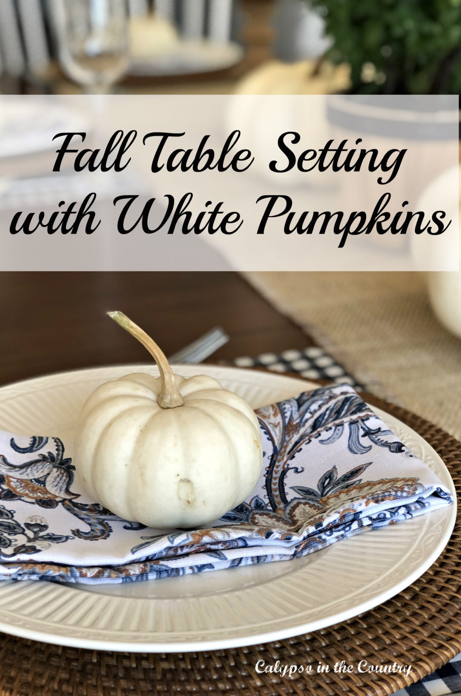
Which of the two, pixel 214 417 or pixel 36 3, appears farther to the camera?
pixel 36 3

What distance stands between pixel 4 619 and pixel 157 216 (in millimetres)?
827

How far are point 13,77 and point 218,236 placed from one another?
973mm

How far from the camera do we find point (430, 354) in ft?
2.72

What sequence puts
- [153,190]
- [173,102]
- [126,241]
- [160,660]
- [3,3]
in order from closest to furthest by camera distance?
[160,660] < [126,241] < [153,190] < [173,102] < [3,3]

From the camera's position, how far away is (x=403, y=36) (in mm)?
1090

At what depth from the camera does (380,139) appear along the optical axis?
3.92ft

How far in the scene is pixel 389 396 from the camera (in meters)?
0.73

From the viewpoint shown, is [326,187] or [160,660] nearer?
[160,660]

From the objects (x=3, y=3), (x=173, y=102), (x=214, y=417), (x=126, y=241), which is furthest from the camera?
(x=3, y=3)

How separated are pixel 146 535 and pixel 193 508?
3 centimetres

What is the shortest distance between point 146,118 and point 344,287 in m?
1.22

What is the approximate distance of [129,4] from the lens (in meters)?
3.18

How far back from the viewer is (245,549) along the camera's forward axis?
39 centimetres

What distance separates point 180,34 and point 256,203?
221cm

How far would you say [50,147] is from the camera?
1.11 metres

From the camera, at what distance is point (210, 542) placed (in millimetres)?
387

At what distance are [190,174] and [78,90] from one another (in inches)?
33.8

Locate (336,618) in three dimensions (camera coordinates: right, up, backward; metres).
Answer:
(0.05, -0.12, -0.34)

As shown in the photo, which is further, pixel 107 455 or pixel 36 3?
pixel 36 3

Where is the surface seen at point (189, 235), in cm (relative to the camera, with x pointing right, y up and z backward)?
(-6, 16, -105)

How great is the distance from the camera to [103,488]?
1.34ft

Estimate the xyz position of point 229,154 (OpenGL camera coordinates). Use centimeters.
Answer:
(0, 45, -172)
